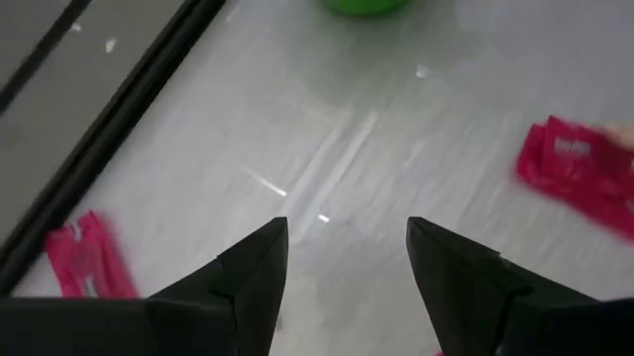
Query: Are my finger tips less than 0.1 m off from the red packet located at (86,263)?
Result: no
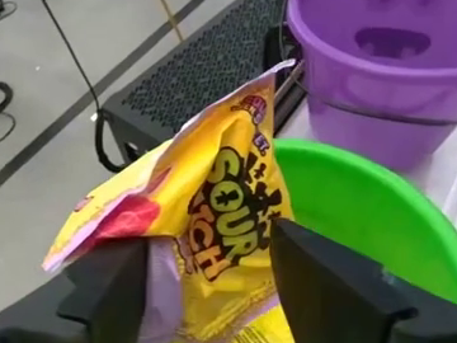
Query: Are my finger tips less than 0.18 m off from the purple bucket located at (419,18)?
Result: no
